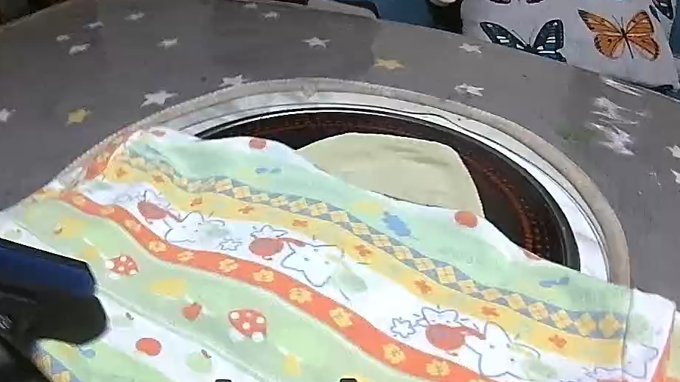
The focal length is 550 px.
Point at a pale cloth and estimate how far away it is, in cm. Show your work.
Pixel: (394, 174)
Edge pixels: (306, 145), (474, 184)
Size in the image = √((474 - 306)² + (184 - 145)²) = 172 px
Real size ≈ 9.9 cm
Depth = focal length · real size / size in the image = 550 · 9.9 / 172 = 31.7 cm
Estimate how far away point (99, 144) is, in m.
0.325
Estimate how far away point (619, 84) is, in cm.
41.8
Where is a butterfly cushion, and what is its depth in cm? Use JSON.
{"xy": [571, 6], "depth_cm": 117.0}
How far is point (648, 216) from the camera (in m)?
0.259
